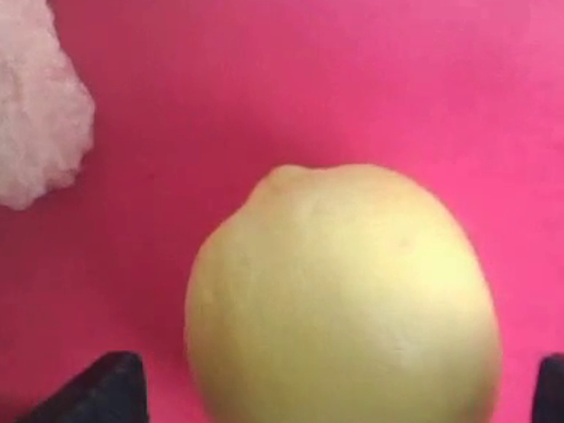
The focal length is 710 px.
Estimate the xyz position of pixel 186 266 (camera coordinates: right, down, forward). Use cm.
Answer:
(-2.1, 1.2, 16.3)

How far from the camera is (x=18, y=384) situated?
0.170 m

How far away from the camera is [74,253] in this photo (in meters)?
0.166

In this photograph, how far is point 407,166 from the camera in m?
0.152

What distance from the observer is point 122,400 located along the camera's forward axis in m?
0.108

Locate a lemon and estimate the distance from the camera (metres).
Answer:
(340, 321), 0.108 metres

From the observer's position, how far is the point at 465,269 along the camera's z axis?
0.395ft

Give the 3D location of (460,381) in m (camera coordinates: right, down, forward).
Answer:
(0.028, 0.027, 0.113)

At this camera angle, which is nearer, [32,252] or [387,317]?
[387,317]

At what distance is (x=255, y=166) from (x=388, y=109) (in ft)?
0.104

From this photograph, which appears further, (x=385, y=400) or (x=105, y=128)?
(x=105, y=128)

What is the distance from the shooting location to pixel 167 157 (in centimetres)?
16.1

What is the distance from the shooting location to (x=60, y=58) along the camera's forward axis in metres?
0.155

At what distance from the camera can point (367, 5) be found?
0.492ft

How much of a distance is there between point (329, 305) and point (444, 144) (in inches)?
2.28

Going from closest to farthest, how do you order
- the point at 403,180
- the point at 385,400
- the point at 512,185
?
the point at 385,400 < the point at 403,180 < the point at 512,185

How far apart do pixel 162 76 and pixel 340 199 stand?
0.202 ft

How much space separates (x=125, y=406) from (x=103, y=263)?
2.40 inches
